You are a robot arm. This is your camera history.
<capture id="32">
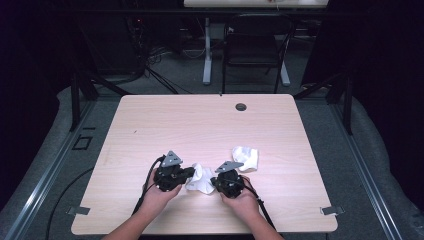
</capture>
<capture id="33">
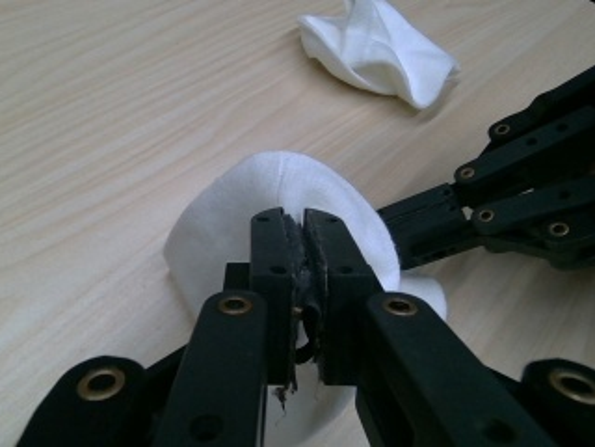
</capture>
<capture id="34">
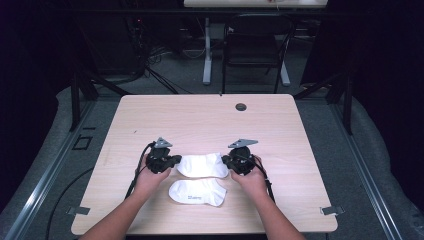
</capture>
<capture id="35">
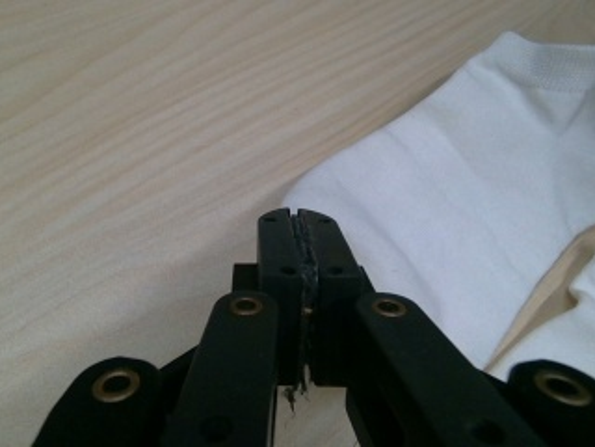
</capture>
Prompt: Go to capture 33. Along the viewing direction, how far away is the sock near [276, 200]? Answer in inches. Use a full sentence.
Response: The camera sees the sock near [276, 200] at a depth of 4.1 in.

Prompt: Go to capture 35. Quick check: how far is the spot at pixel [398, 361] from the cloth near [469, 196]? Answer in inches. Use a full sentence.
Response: The distance of the spot at pixel [398, 361] from the cloth near [469, 196] is about 5.0 in.

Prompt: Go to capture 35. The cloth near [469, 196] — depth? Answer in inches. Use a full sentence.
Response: The distance from the camera to the cloth near [469, 196] comes out to 6.7 in.

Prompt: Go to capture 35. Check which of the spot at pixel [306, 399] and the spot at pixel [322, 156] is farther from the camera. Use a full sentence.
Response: As for the spot at pixel [306, 399] and the spot at pixel [322, 156], the farther away is the spot at pixel [322, 156].

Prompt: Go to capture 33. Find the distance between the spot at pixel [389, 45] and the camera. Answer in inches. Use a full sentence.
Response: From the look of it, the spot at pixel [389, 45] is 10.2 in from the camera.

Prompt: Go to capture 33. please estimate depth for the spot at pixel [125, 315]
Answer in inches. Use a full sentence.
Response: The range from the camera to the spot at pixel [125, 315] is 5.9 in.

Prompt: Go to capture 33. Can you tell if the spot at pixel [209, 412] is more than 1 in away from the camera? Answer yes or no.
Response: Yes

